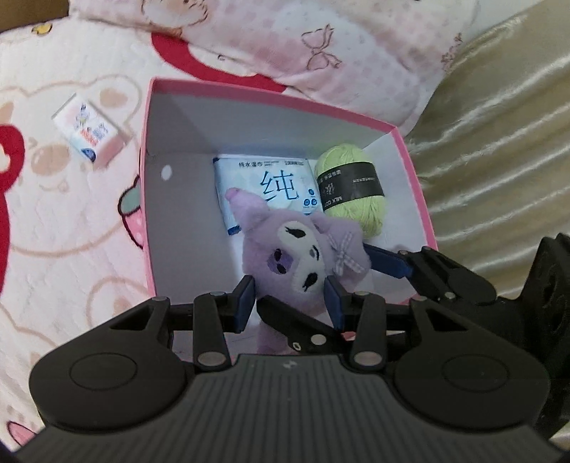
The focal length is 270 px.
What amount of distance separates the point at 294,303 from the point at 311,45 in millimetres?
329

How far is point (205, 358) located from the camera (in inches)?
2.41

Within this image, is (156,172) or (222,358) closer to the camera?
(222,358)

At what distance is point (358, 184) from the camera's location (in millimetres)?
287

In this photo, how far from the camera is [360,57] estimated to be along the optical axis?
32.6cm

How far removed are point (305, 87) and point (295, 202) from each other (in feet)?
0.647

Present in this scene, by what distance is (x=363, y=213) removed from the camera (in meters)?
0.286

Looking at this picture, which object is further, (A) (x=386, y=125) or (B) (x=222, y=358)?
(A) (x=386, y=125)

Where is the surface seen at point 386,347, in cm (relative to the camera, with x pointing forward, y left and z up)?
(6.5, -2.8, -3.6)

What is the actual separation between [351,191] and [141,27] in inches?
14.08

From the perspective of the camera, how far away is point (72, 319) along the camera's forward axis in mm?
161

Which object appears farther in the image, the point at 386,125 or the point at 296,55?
the point at 296,55

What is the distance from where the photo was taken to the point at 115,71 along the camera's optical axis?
23.1 centimetres

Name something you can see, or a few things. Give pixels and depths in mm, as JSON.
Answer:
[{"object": "wipes packet", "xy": [265, 185], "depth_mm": 283}, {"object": "purple plush toy", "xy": [303, 264], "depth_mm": 142}]

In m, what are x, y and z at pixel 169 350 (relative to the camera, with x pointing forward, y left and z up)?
(0.060, 0.032, -0.035)

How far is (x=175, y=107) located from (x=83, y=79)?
0.166 m

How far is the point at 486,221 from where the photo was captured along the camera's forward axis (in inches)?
19.87

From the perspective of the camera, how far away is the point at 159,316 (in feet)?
0.255
